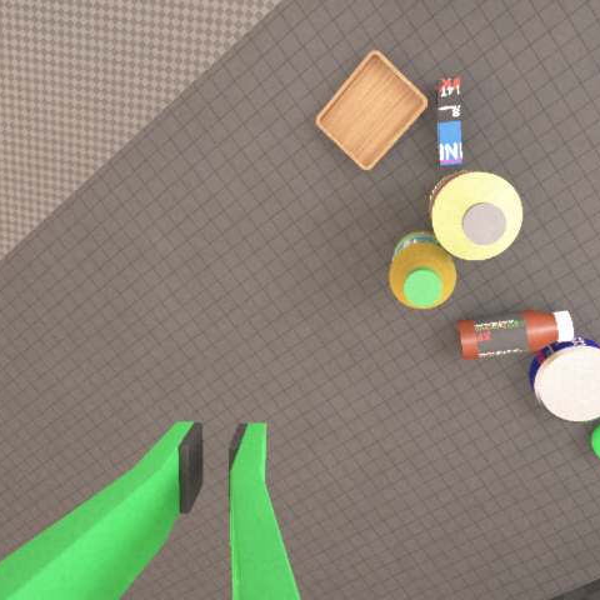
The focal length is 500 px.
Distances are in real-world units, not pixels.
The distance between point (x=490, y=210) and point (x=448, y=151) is 148 millimeters.
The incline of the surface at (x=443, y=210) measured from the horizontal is 56°.
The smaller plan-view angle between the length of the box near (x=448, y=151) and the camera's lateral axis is 83°.
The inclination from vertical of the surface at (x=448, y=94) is 90°.
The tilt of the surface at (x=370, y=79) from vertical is 90°.
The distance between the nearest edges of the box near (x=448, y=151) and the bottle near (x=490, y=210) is 7 millimeters.
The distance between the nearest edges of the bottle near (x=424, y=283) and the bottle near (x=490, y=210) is 4 millimeters.
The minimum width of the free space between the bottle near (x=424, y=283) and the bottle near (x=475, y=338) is 45 millimeters.
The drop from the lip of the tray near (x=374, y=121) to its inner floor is 14 millimeters.
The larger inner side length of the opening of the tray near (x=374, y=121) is 81 millimeters.
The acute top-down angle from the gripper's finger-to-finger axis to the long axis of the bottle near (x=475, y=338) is 13°.
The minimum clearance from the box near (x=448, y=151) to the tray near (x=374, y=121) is 9 millimeters.
